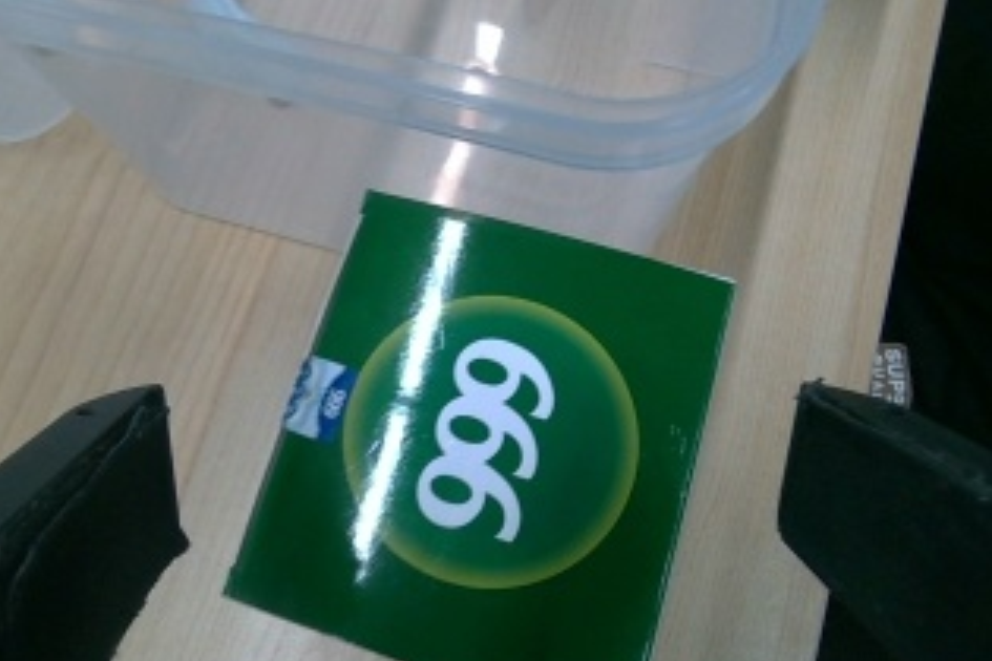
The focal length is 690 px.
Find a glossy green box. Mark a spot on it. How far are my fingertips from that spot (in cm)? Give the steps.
Where the fingertips would meet: pixel (464, 420), depth ≈ 11.4 cm
Glossy green box: pixel (464, 524), depth ≈ 12.3 cm
Ahead = object depth − fingertip depth = 12.3 − 11.4 = 0.9 cm
Right of the fingertips ≈ 0.1 cm
Down from the fingertips ≈ 1.9 cm
Distance = √(ahead² + right² + down²) = √(0.9² + 0.1² + 1.9²) = 2.1 cm
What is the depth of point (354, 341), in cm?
13.4
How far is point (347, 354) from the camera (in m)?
0.133
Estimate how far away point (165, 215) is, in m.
0.232
